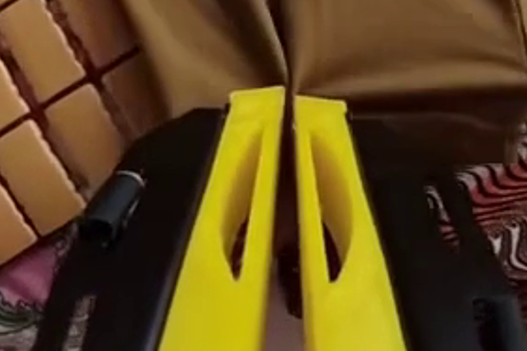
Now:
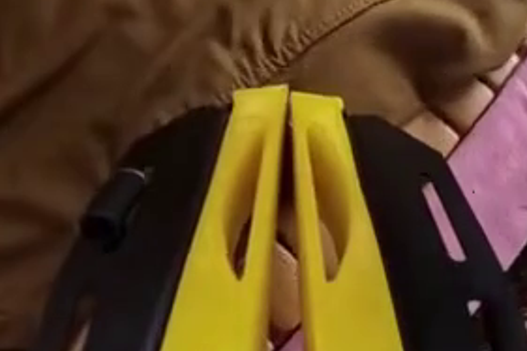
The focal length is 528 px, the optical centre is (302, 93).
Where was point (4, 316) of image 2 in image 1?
out of view
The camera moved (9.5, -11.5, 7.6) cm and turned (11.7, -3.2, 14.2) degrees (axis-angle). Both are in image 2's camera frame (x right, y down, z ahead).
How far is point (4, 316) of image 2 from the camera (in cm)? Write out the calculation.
Match in image 1: out of view, so can't triangulate
Depth ≈ 15.0 cm
